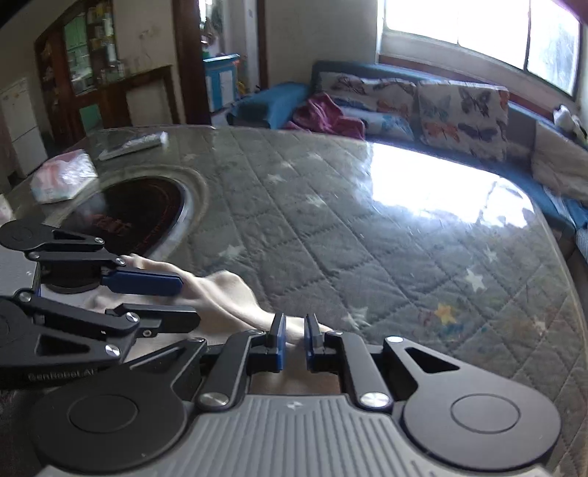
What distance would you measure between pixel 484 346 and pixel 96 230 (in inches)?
17.95

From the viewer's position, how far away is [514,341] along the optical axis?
0.570 ft

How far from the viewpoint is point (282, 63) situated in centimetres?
163.8

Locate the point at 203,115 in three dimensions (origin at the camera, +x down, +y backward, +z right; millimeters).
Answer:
(-1360, -2331, -890)

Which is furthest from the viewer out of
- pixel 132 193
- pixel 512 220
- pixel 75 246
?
pixel 132 193

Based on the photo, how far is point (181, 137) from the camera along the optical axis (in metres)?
0.51

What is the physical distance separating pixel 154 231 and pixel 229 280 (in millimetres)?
151

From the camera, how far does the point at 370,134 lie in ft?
4.37

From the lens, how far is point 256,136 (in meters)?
0.48

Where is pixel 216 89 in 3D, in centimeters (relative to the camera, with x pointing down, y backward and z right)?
(-194.2, -270.9, -91.4)

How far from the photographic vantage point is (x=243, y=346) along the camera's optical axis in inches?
3.56

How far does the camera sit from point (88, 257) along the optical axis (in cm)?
14.0

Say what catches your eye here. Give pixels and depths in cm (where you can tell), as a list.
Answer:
- plastic bag (62, 176)
- round dark cooktop (136, 216): 31.7 cm
- cloth (228, 293): 19.9 cm
- flat packet (132, 143): 48.0 cm

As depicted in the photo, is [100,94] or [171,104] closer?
[100,94]

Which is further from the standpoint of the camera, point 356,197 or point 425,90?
point 425,90

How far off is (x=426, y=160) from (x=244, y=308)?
398mm

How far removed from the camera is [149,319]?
141 millimetres

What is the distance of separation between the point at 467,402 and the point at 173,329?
163 millimetres
